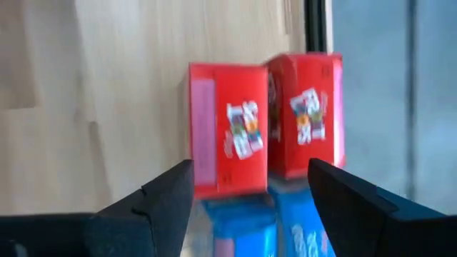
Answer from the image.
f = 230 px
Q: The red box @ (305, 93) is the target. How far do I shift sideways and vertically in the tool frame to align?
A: 30 millimeters right and 28 millimeters up.
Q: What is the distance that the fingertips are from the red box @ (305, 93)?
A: 54 millimeters.
